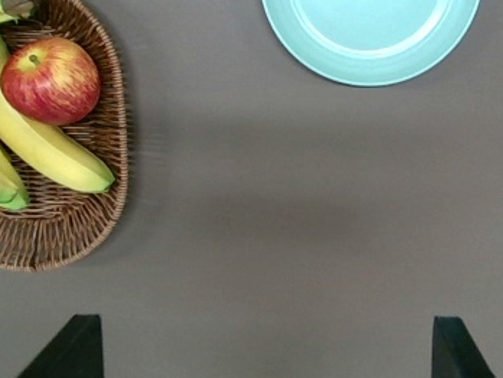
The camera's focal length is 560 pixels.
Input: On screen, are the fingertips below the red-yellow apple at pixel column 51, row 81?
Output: Yes.
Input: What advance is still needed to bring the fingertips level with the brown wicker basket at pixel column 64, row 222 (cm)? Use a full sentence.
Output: Ignoring sideways offset, the brown wicker basket at pixel column 64, row 222 is ahead of the fingertips along the gripper's pointing direction by 37.3 cm.
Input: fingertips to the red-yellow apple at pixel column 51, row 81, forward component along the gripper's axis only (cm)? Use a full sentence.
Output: Looking down the gripper's axis, the fingertips are behind the red-yellow apple at pixel column 51, row 81 by 29.9 cm.
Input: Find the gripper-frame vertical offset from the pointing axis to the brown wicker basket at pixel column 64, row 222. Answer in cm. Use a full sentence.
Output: For the arm to point straight at the brown wicker basket at pixel column 64, row 222, its up/down shift in gripper coordinates is 7.4 cm down.
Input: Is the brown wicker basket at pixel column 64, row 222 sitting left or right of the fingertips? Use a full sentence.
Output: To line up with the brown wicker basket at pixel column 64, row 222, the gripper must shift left.
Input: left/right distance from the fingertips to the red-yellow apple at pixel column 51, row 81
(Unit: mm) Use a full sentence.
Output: Lining my fingers up with the red-yellow apple at pixel column 51, row 81 takes a sideways move of 198 mm to the left.
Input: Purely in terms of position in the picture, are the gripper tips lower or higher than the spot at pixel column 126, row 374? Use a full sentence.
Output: In the picture, the gripper tips appear higher than the spot at pixel column 126, row 374.
